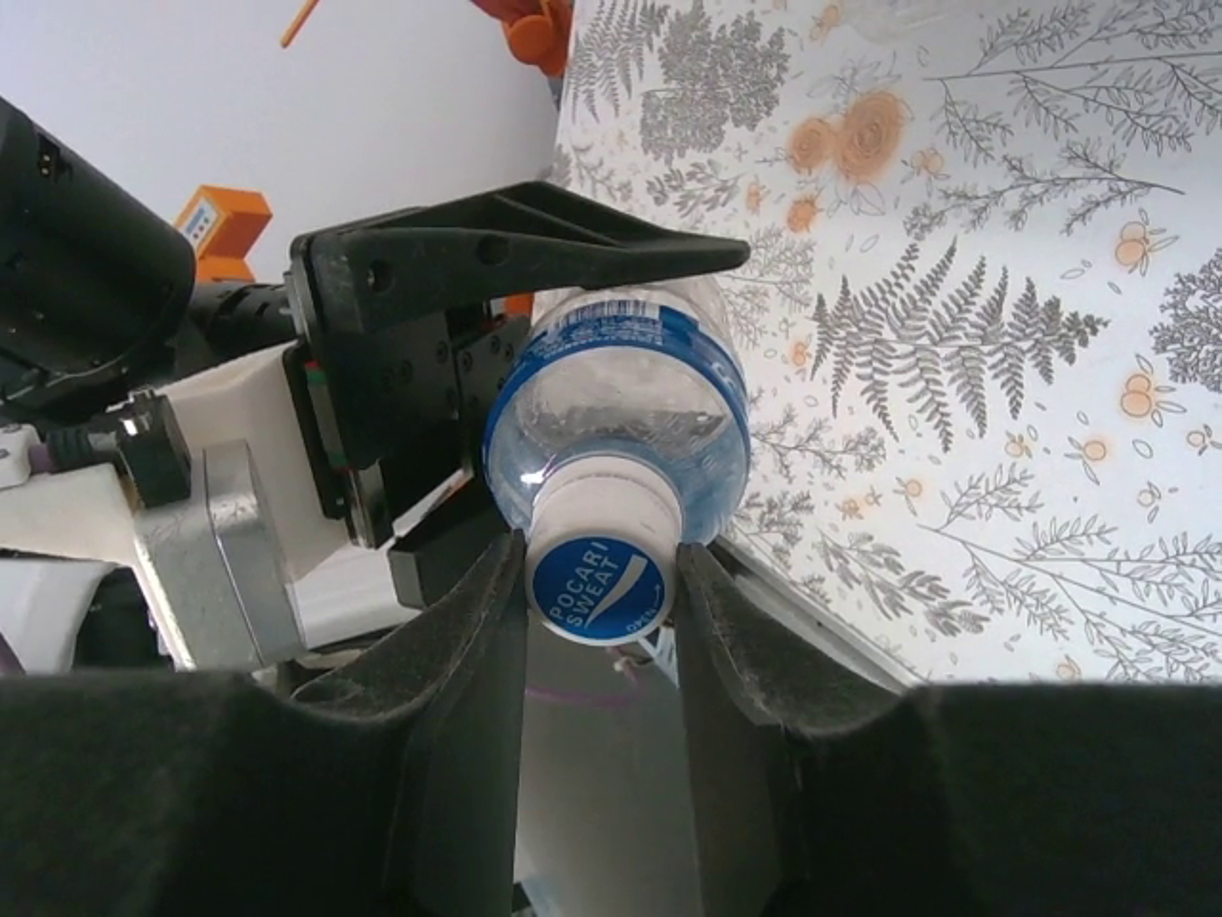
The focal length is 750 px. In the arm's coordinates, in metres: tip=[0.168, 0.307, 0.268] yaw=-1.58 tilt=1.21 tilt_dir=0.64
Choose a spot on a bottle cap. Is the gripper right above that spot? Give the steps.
Bottle cap: at (600, 560)
Where the gripper would land: (1186, 497)
Offset right in the image ≈ 0.012 m, after correcting for the viewing angle (in raw pixels, the point is left of the landing spot)
Offset up in the image ≈ 0.001 m
Image right, in the arm's axes = (cos(yaw), sin(yaw)) = (cos(-1.58), sin(-1.58)) = (-0.009, -1.000)
Image up, in the arm's axes = (-sin(yaw), cos(yaw)) = (1.000, -0.009)
Move = offset right * image right + offset up * image up = 0.012 * (-0.009, -1.000) + 0.001 * (1.000, -0.009) = (0.001, -0.012) m
New position = tip + move = (0.168, 0.307) + (0.001, -0.012) = (0.169, 0.295) m
Length of the move = sqrt(0.001^2 + (-0.012)^2) = 0.012 m
Lined up (within 0.02 m)? 0.012 < 0.02, so yes
